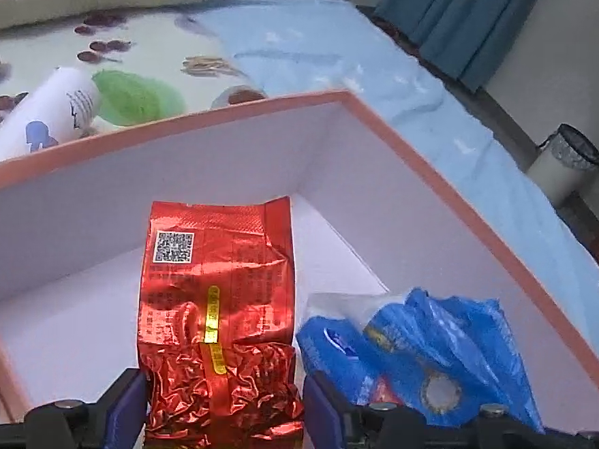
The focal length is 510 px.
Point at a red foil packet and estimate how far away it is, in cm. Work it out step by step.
Position in the image: (218, 279)
Endpoints: (138, 340), (293, 332)
Apparent size = √((293 − 138)² + (340 − 332)²) = 155 px
Real size ≈ 5.2 cm
Depth = focal length × real size / apparent size = 510 × 5.2 / 155 = 17.1 cm
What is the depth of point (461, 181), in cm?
57.3
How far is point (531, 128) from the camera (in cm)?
193.6
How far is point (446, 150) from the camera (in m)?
0.608
